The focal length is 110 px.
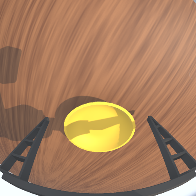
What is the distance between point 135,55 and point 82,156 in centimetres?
18.2

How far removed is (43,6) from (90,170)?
296 mm

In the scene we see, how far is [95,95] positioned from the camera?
4.49 inches

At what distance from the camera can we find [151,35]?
8.2 cm

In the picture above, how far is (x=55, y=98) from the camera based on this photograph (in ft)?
0.382

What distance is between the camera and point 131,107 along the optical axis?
0.399 ft

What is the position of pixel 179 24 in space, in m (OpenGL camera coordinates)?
(0.087, 0.078, -0.072)

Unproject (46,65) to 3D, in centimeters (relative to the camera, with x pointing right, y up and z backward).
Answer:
(-5.3, 3.4, -9.8)

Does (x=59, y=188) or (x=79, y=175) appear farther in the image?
(x=59, y=188)

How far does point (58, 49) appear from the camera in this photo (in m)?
0.091

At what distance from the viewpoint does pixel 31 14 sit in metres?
0.070

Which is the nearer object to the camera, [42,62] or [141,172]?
[42,62]

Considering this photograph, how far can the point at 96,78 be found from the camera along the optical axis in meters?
0.105

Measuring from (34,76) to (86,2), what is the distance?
0.303 ft

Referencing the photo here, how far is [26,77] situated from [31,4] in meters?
0.083

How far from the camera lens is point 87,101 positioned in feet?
0.387
